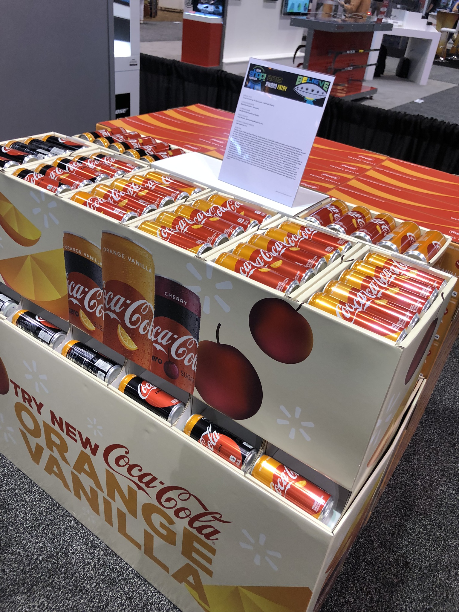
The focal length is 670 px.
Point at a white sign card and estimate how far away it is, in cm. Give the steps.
Pixel: (275, 128)
Edge pixels: (255, 192), (293, 68)
Span in the image = sqrt((293 - 255)^2 + (192 - 68)^2) = 130 px
Real span ≈ 27.0 cm
Distance from the camera = focal length * real span / span in the image = 670 * 27.0 / 130 = 139.2 cm
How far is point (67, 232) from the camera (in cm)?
137.6
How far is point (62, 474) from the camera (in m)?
1.710
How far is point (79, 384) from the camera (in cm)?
146.2
